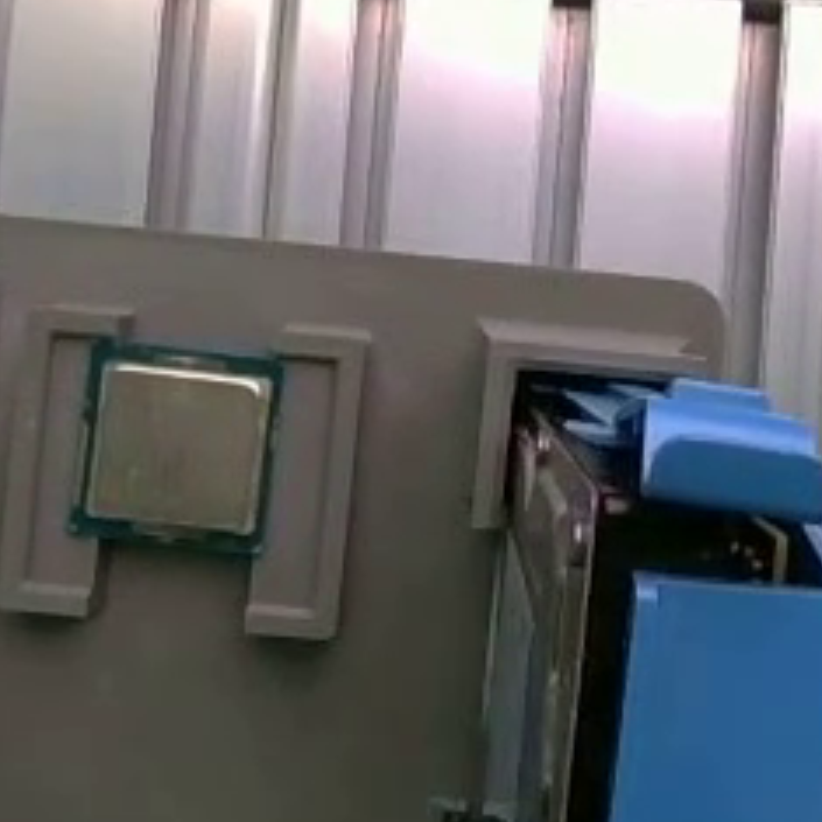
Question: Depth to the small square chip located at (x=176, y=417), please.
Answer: 255 millimeters

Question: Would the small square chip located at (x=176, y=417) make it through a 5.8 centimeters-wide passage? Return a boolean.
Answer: true

